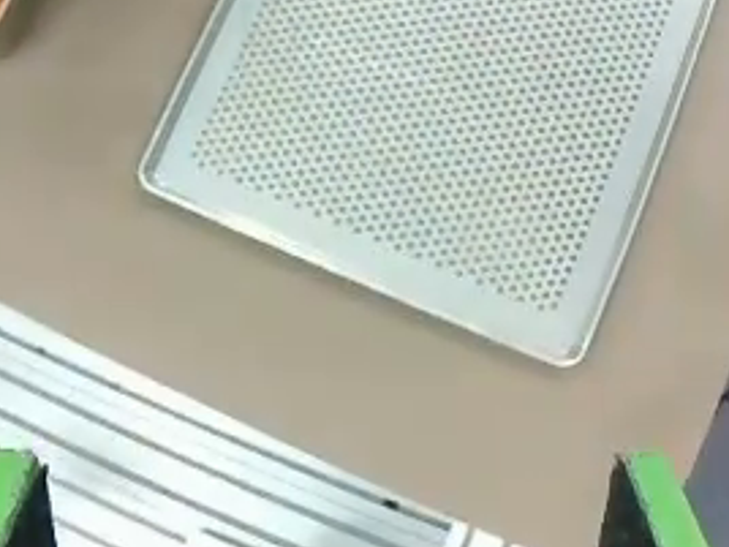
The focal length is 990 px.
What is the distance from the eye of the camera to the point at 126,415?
0.760 metres

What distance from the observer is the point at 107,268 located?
0.631 m

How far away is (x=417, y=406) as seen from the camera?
612mm

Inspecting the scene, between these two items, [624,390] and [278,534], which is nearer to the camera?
[624,390]

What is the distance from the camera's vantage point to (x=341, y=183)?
24.63 inches

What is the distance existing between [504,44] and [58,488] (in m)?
0.484

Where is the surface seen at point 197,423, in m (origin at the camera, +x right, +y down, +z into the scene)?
(-0.129, 0.118, 0.757)

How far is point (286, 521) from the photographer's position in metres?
0.746

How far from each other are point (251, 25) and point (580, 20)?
21.9cm

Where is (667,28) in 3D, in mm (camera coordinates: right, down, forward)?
(203, -160, 623)

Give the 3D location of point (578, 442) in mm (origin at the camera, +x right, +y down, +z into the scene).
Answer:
(134, 107, 604)

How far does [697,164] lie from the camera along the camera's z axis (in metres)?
0.615

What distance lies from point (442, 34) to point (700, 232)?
212 millimetres

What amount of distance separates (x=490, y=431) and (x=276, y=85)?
261 mm

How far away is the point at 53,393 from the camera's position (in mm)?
764

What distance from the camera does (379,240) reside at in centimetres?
62.0

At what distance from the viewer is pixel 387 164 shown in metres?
0.625

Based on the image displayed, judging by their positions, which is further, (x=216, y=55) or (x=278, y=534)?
(x=278, y=534)

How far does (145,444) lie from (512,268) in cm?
33.1

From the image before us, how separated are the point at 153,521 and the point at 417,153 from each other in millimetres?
360
